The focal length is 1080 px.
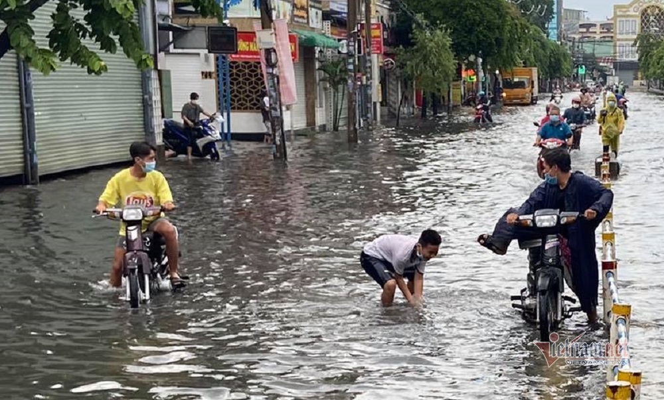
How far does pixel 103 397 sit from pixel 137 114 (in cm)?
1778

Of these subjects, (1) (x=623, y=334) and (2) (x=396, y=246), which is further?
(2) (x=396, y=246)

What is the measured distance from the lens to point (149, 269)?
9578mm

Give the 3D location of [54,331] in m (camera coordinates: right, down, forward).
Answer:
(-2.22, 1.05, 8.65)

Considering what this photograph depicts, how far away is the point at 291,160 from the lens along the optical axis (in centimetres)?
2627

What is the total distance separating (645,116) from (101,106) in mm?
38407

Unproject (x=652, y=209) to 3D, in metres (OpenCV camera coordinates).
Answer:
(4.83, 0.14, 16.28)

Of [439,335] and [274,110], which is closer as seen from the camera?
[439,335]

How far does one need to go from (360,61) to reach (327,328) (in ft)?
107

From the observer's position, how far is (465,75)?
254 feet

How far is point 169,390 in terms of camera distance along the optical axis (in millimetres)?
6938

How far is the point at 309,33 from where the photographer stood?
38781mm

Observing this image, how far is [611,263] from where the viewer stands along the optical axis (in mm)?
7898

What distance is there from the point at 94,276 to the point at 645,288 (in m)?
5.45

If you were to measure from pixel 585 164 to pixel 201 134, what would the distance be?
9.12 meters

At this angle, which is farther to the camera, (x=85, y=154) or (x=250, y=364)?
(x=85, y=154)

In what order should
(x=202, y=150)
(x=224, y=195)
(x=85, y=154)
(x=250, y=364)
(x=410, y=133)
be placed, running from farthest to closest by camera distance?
(x=410, y=133) > (x=202, y=150) > (x=85, y=154) > (x=224, y=195) > (x=250, y=364)

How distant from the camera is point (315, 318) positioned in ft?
29.9

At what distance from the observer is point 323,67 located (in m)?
41.2

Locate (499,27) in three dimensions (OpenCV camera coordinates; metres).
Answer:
(9.89, -10.18, 63.69)

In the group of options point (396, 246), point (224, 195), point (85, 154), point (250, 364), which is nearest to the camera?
point (250, 364)

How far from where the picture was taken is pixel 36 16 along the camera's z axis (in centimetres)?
1938

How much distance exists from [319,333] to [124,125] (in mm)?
15898
